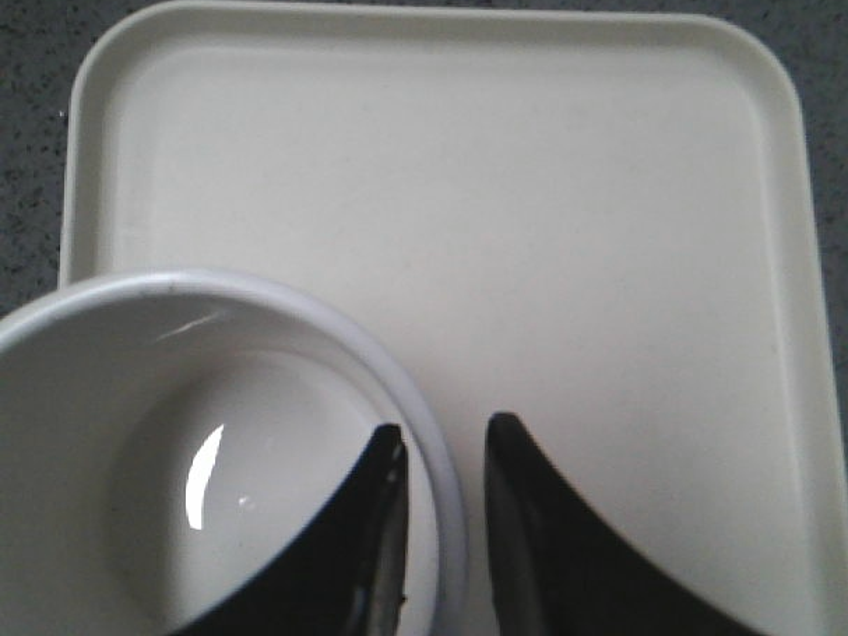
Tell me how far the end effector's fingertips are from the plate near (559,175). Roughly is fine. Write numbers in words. thirteen centimetres
